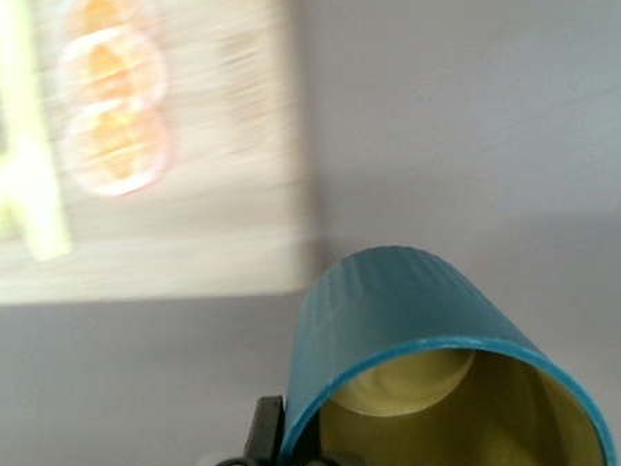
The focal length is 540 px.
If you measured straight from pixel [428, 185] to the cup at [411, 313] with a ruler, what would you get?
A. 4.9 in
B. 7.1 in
B.

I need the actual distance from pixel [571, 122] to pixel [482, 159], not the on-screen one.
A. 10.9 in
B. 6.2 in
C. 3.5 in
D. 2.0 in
D.

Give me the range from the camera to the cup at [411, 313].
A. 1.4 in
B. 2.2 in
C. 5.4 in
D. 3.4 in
C.

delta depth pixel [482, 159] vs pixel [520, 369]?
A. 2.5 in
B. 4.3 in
B.

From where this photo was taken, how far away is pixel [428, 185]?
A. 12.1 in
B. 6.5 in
A.

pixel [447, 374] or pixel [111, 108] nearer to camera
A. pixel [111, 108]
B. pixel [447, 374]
B.

